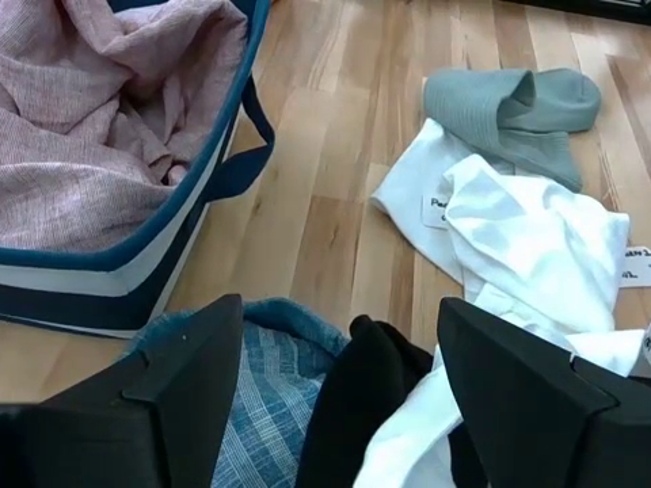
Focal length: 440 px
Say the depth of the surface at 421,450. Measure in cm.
15.7 centimetres

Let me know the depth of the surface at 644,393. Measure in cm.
6.5 centimetres

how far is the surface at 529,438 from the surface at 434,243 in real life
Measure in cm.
29.5 centimetres

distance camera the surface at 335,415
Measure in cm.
18.4 centimetres

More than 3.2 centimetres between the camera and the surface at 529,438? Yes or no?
Yes

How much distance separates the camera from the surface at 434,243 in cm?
36.0 centimetres

